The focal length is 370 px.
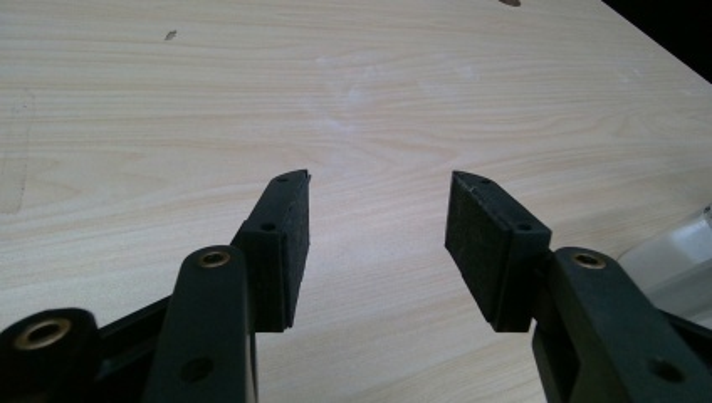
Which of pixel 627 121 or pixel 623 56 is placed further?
pixel 623 56

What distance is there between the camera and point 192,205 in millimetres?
197

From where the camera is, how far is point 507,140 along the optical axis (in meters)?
0.31

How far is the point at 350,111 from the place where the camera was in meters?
0.28

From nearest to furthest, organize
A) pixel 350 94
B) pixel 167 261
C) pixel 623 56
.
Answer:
pixel 167 261, pixel 350 94, pixel 623 56

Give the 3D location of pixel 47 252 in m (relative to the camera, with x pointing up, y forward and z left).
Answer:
(-0.023, 0.164, 0.140)

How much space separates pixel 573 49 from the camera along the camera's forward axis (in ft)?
1.52

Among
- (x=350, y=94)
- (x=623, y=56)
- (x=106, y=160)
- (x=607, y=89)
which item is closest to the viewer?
(x=106, y=160)

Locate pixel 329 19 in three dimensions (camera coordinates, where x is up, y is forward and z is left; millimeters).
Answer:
(177, 351, 25)

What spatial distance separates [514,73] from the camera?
38.3 centimetres

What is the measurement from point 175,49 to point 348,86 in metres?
0.13

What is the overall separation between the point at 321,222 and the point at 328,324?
0.06 m

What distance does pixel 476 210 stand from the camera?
0.09 metres

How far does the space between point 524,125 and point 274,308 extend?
313 millimetres

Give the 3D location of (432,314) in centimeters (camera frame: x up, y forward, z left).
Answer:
(-6.1, 19.6, -4.1)

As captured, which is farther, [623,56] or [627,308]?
[623,56]

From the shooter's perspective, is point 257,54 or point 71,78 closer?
point 71,78

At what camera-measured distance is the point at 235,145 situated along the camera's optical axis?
0.23m

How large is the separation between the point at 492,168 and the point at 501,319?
21.5cm

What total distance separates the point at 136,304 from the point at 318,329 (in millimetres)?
82

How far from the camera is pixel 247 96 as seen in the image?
10.16 inches

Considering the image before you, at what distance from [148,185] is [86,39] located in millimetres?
139

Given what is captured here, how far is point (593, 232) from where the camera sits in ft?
0.88
